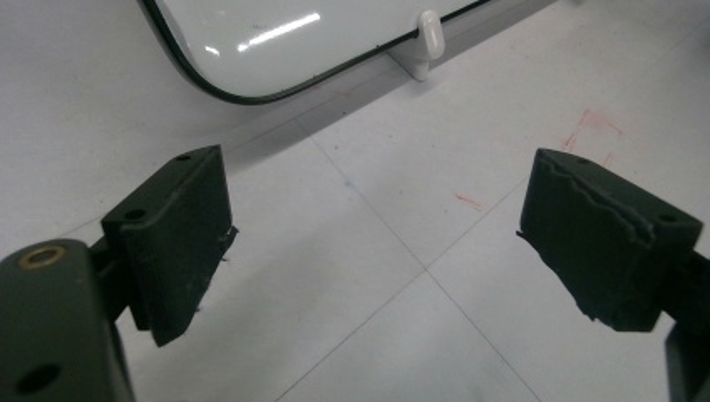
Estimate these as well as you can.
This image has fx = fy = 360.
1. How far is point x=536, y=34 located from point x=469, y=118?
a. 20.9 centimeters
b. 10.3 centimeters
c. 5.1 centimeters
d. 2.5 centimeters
b. 10.3 centimeters
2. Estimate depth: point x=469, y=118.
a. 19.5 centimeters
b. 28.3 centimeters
a. 19.5 centimeters
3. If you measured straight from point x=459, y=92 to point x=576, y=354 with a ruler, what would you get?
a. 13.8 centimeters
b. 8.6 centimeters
a. 13.8 centimeters
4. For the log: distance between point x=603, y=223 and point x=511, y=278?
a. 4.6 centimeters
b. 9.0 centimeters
b. 9.0 centimeters
